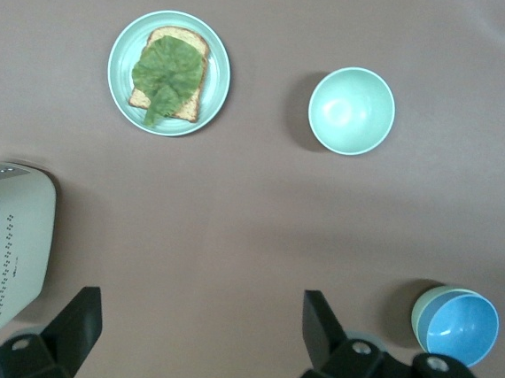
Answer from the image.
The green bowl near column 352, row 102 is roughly 0.13m across.
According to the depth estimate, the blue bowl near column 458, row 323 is 0.61m from the camera.
